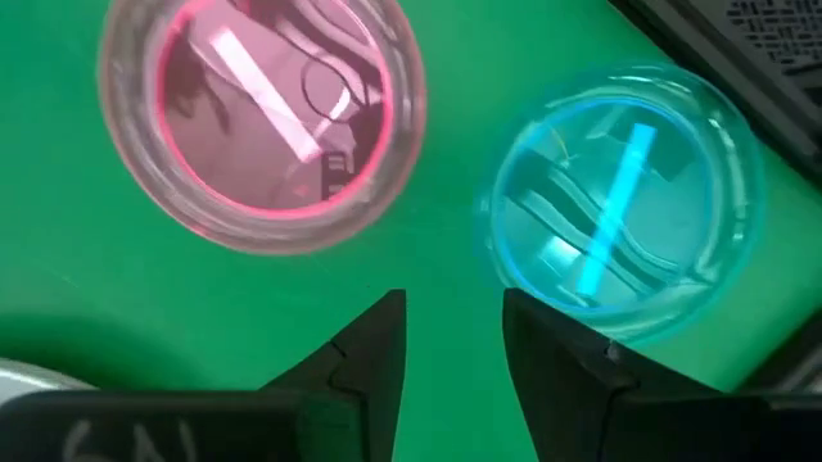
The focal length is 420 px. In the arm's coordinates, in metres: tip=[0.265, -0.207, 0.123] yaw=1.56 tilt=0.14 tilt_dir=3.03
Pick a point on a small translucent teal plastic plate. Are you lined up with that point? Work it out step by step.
Small translucent teal plastic plate: at (620, 205)
Spot straight below the gripper: (427, 215)
Gap right in the image ≈ 0.113 m
Gap up in the image ≈ 0.006 m
Image right, in the arm's axes = (cos(yaw), sin(yaw)) = (cos(1.56), sin(1.56)) = (0.011, 1.000)
Image up, in the arm's axes = (-sin(yaw), cos(yaw)) = (-1.000, 0.011)
Move = gap right · image right + gap up · image up = 0.113 · (0.011, 1.000) + 0.006 · (-1.000, 0.011) = (-0.005, 0.113) m
Goal = tip + move = (0.265, -0.207) + (-0.005, 0.113) = (0.260, -0.094) m
Distance to move = √((-0.005)² + 0.113²) = 0.113 m
Lined up (within 0.02 m)? 0.113 ≥ 0.02, so no
